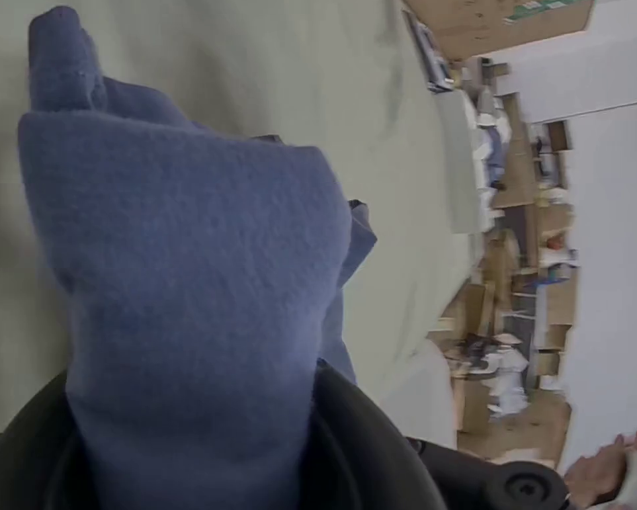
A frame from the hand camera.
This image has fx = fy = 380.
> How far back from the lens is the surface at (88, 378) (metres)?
Approximately 0.058 m.
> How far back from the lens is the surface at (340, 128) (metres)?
Approximately 0.303 m.
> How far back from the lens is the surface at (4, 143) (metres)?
Approximately 0.089 m.
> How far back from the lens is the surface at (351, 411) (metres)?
Approximately 0.080 m.
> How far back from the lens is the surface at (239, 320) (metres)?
Approximately 0.064 m.
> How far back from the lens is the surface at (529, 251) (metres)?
Approximately 2.142 m.
